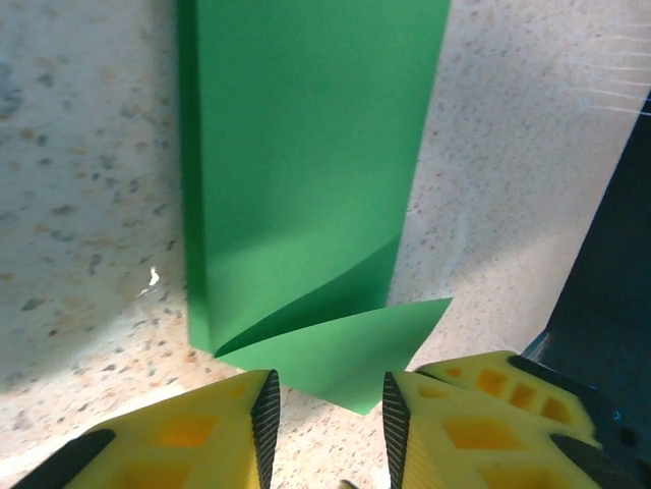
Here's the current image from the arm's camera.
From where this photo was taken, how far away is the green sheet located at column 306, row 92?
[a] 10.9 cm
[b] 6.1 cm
a
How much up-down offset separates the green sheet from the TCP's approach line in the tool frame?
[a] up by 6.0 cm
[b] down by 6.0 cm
a
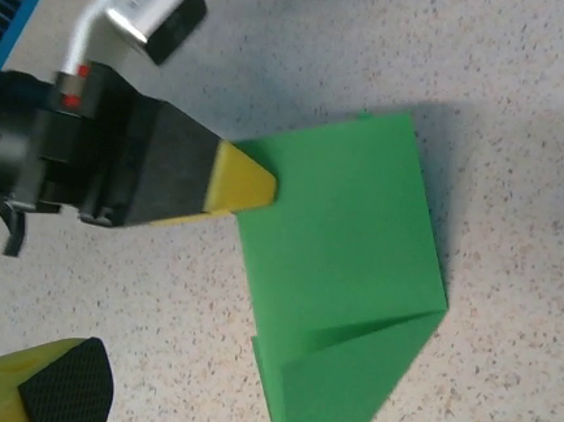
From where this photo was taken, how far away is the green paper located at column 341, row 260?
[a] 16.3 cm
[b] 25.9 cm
b
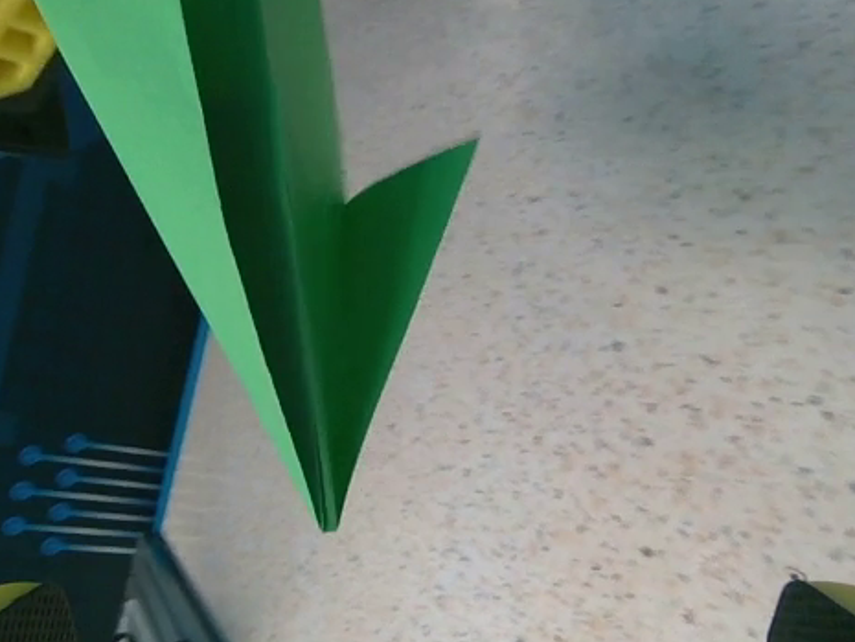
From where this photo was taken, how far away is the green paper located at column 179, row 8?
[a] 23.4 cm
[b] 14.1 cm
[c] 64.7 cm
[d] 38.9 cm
b
